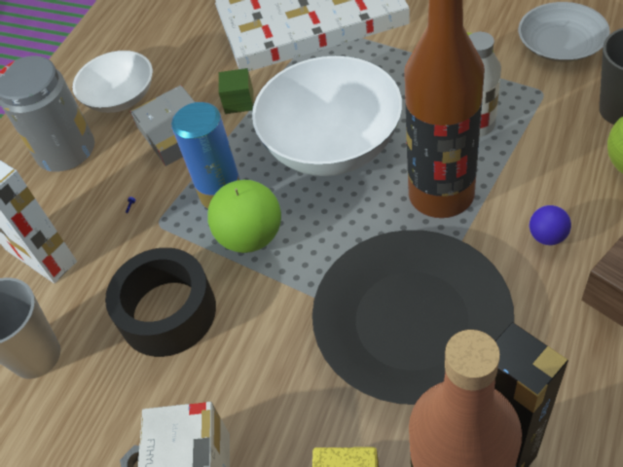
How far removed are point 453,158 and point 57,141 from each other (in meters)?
0.479

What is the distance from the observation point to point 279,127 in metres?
0.942

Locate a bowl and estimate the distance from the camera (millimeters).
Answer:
(113, 81), 1060 millimeters

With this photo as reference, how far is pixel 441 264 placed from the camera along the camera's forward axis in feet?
2.667

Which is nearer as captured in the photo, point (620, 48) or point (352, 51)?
point (620, 48)

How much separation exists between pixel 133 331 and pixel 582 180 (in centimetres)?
52.1

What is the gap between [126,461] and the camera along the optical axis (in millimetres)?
719

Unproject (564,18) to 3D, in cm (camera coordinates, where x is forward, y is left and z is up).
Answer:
(101.5, -33.6, 28.5)

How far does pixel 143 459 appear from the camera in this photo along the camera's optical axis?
2.143 feet

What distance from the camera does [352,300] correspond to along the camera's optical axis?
2.635ft

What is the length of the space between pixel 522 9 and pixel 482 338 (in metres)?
0.742

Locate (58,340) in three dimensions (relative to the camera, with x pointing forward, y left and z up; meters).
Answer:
(0.827, 0.274, -0.116)

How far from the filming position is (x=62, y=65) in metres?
1.101

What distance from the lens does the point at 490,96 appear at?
2.864ft

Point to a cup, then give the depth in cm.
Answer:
[31,339], 74.9 cm

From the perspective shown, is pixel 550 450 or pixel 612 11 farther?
pixel 612 11

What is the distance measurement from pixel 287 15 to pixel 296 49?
5.9cm

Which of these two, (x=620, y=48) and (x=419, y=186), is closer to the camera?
(x=419, y=186)

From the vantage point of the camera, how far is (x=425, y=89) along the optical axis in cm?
71.2
